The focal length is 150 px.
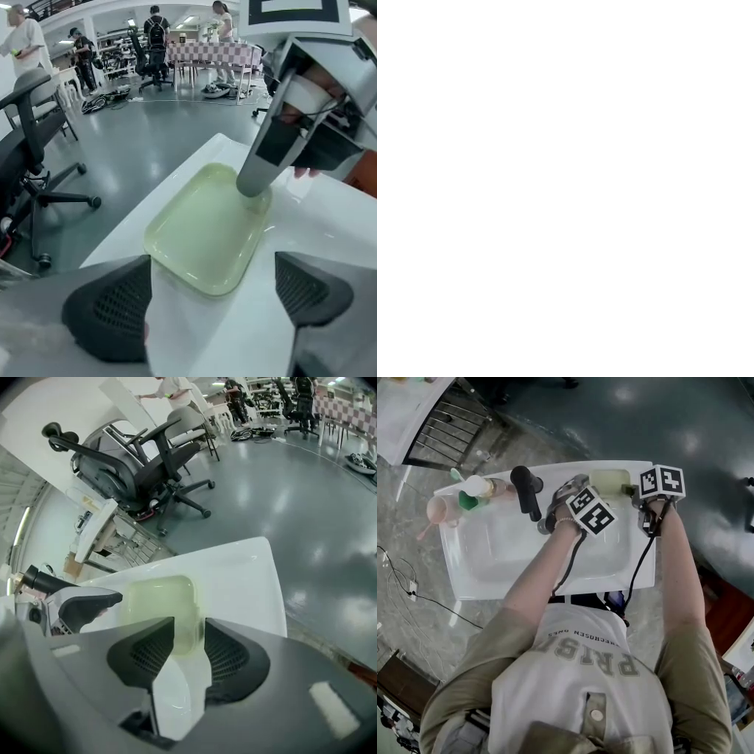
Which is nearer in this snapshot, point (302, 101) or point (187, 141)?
point (302, 101)

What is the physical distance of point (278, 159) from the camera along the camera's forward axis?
0.302 ft

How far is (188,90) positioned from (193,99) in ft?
1.887

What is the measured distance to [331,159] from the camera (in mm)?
91

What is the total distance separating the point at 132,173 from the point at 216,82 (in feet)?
6.502

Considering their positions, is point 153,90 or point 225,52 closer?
point 225,52

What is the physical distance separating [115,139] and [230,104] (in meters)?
1.376

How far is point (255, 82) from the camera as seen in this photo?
243.3 centimetres

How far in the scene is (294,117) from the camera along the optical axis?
2.85 inches

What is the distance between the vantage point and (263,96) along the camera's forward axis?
181.7cm

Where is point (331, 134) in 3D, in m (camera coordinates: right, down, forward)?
(0.118, -0.045, 0.083)

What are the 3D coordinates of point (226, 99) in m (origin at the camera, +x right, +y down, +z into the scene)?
(0.495, -1.214, 1.741)

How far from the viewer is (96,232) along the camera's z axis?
0.632 metres

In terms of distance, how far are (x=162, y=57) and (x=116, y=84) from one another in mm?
2108

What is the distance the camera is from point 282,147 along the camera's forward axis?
8.6 cm

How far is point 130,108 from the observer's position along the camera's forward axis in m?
1.737

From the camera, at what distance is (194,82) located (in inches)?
97.81

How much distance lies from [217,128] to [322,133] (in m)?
1.238

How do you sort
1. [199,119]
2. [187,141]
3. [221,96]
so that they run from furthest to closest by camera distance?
[221,96]
[199,119]
[187,141]

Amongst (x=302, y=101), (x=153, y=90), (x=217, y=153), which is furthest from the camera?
(x=153, y=90)

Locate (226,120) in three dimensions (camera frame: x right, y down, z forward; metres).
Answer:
(0.367, -0.679, 1.319)

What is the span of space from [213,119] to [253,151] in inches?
55.53

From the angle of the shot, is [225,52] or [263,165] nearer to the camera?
[263,165]
